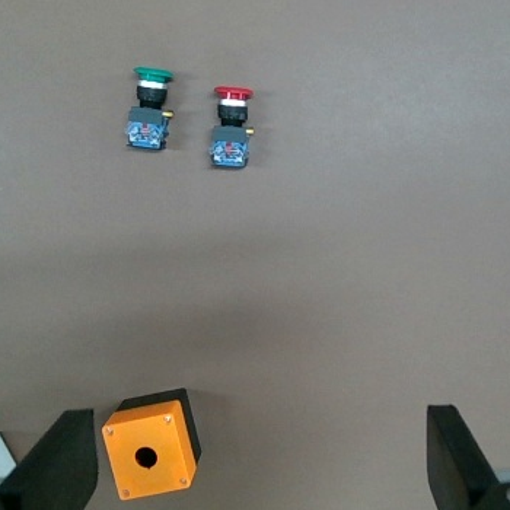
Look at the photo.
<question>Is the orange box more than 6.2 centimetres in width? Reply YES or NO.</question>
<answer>YES</answer>
